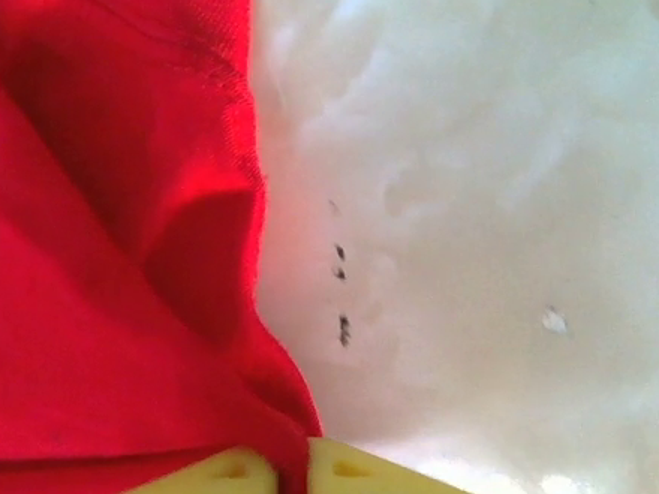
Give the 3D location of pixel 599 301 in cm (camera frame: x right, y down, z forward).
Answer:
(4.8, 1.0, 10.7)

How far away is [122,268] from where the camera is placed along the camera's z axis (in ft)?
0.398

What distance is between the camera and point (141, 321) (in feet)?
0.393

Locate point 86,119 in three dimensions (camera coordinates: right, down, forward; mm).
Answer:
(-53, -28, 125)

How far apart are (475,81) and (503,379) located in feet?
0.183

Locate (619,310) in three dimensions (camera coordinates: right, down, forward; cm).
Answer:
(5.1, 1.1, 10.7)

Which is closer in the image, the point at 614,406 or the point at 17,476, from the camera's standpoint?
the point at 614,406

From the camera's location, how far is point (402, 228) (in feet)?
0.380

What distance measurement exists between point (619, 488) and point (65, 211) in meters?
0.121

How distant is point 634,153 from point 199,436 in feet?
0.315

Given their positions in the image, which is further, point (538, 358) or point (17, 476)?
point (17, 476)

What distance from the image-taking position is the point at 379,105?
0.374 feet

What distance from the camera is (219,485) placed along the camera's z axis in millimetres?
73

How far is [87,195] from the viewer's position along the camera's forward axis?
126 millimetres

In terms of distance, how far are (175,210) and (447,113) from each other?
58 millimetres

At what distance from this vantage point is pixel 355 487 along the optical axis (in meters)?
0.073

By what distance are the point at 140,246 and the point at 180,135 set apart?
0.025 m

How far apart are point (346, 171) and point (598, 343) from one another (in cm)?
5.6

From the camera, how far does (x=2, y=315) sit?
12.7cm

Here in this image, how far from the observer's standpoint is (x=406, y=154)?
0.114m
